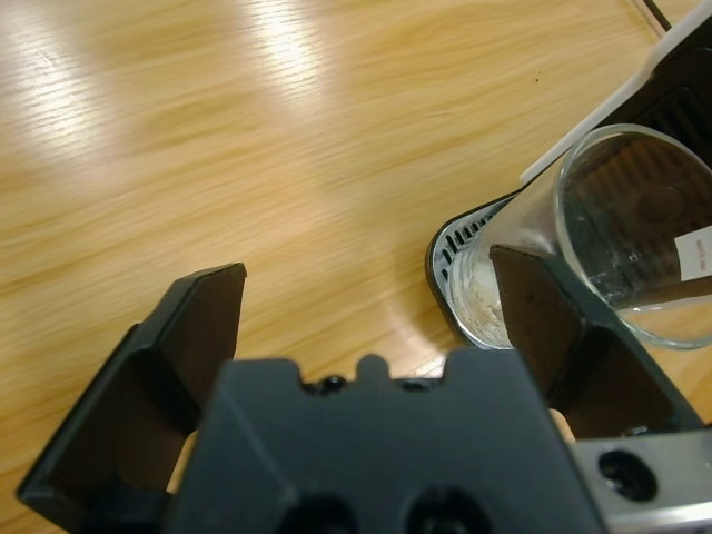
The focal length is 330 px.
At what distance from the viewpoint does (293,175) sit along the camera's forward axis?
196 millimetres

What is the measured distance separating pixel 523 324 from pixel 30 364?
0.684ft

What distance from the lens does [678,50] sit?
0.357 feet

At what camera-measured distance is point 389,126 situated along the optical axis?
0.715 ft

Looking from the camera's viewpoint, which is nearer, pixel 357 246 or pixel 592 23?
pixel 357 246

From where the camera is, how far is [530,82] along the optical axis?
254mm

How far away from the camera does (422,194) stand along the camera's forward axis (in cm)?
21.0

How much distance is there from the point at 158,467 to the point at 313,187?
0.158 m

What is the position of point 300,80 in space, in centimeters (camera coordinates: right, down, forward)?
(-4.0, -13.4, 21.3)

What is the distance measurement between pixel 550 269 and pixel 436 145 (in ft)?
0.524

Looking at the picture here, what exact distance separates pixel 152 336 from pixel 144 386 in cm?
1.2

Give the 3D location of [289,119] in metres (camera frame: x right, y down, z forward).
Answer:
(-0.046, -0.105, 0.205)

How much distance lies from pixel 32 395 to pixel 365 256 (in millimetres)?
172

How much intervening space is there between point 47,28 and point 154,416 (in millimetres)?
261

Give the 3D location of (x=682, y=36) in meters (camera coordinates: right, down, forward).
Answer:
(0.109, -0.086, 0.106)

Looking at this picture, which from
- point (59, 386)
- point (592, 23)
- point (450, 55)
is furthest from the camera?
point (592, 23)

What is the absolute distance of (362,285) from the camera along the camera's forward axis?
188 millimetres

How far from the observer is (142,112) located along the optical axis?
0.615 ft

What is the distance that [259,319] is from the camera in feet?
0.565

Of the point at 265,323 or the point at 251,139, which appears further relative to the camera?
the point at 251,139

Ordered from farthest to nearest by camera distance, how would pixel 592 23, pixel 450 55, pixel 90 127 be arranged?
pixel 592 23, pixel 450 55, pixel 90 127

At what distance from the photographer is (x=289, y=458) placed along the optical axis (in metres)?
0.045

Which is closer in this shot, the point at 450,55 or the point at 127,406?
the point at 127,406
